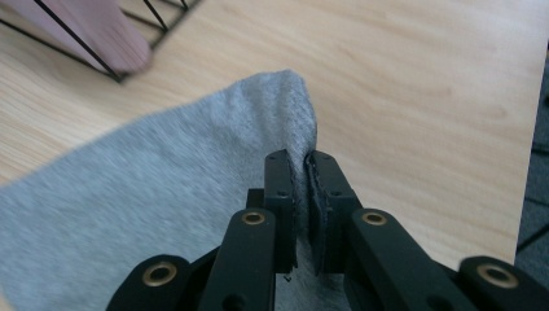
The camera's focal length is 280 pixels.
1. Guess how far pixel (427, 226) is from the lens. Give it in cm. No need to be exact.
~18 cm
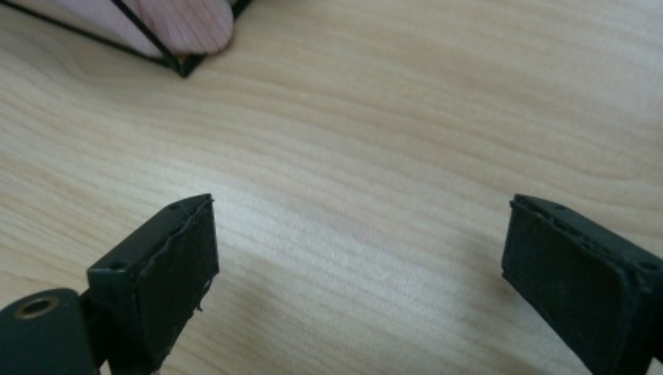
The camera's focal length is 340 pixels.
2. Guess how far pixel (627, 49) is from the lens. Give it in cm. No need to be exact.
~14 cm
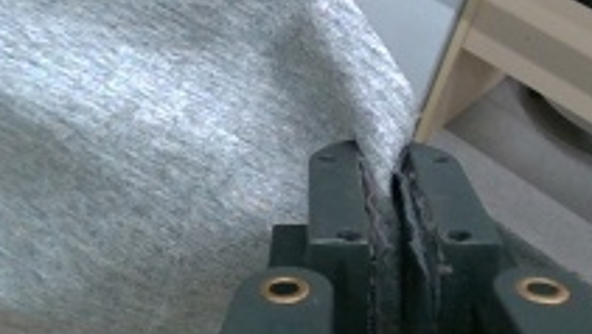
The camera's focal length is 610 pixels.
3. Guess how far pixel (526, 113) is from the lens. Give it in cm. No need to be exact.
~182 cm
